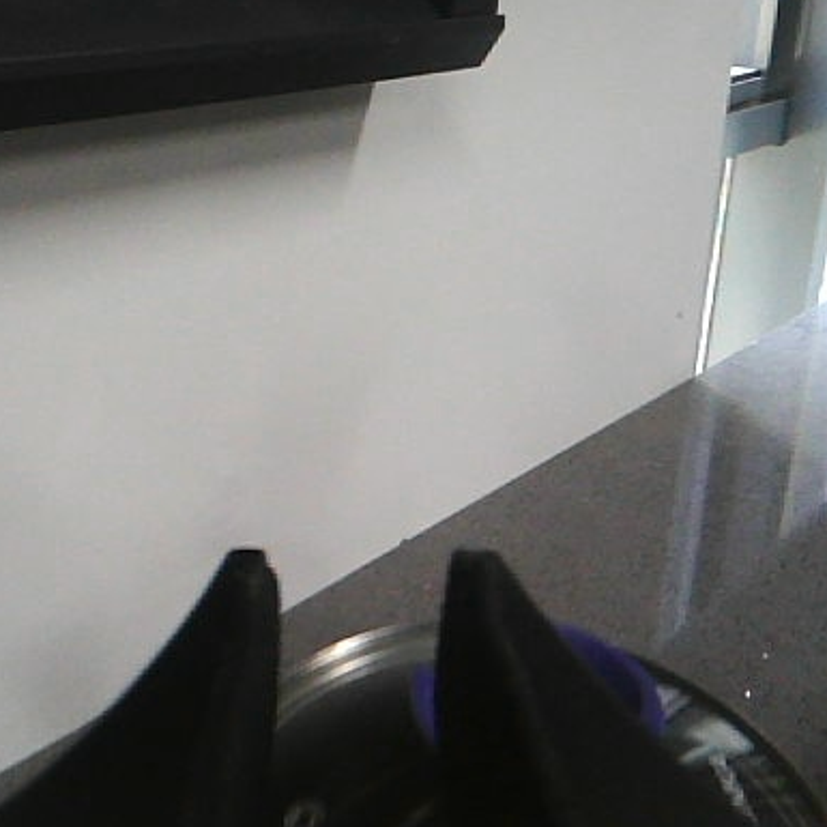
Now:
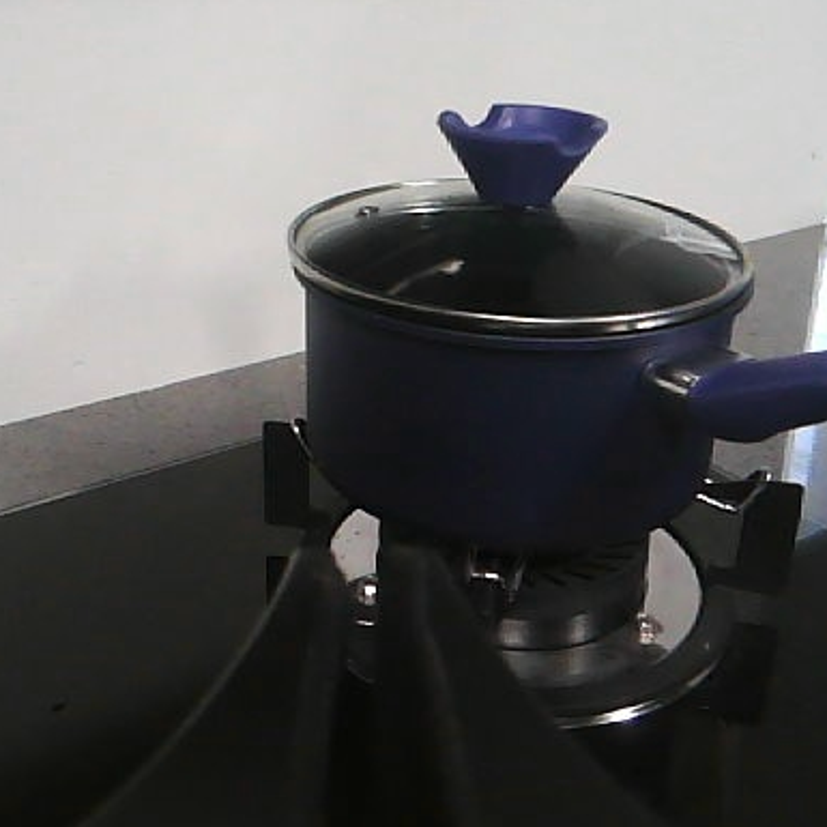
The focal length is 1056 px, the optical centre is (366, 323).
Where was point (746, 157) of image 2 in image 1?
[617, 333]
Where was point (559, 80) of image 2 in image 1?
[431, 302]
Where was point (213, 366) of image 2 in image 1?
[27, 751]
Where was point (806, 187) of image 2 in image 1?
[674, 347]
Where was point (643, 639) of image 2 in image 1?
out of view
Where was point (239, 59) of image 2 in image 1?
[41, 375]
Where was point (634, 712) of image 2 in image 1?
out of view
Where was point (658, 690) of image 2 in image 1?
out of view
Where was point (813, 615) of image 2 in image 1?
out of view
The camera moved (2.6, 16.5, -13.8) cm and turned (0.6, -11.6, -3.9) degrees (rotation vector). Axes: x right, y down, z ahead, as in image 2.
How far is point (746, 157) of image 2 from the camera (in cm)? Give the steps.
Same point in image 1: (617, 333)
Lens distortion: small
Corrected for the turn = (617, 333) rotated by (-0.6, 11.6, 3.9) degrees = (856, 371)
Disparity in y = 371 − 157 = 214 px
Pixels from centre = 371 − 323 = 48 px
Depth = (focal length × move down − pixels from centre × move ahead) ÷ disparity = (1056 × 16.5 − 48 × (-13.8)) ÷ 214 = (17424 − (-662.4)) ÷ 214 = 18086.4 ÷ 214 = 84.5 cm
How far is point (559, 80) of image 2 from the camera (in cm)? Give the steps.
Same point in image 1: (431, 302)
Lens distortion: small
Corrected for the turn = (431, 302) rotated by (-0.6, 11.6, 3.9) degrees = (652, 325)
Disparity in y = 325 − 80 = 245 px
Pixels from centre = 325 − 323 = 2 px
Depth = (focal length × move down − pixels from centre × move ahead) ÷ disparity = (1056 × 16.5 − 2 × (-13.8)) ÷ 245 = (17424 − (-27.6)) ÷ 245 = 17451.6 ÷ 245 = 71.2 cm
